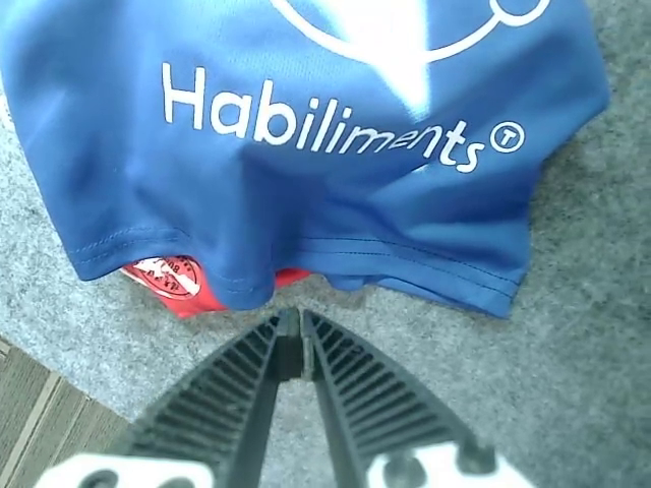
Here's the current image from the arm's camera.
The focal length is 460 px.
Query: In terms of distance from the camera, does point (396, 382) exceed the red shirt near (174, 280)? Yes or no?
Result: No.
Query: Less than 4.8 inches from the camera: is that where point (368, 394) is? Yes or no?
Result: Yes.
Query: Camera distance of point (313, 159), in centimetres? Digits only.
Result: 16.7
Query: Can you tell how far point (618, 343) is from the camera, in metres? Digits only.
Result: 0.218
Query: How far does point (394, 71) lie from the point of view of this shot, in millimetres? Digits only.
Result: 157
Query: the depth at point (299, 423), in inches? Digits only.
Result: 9.8
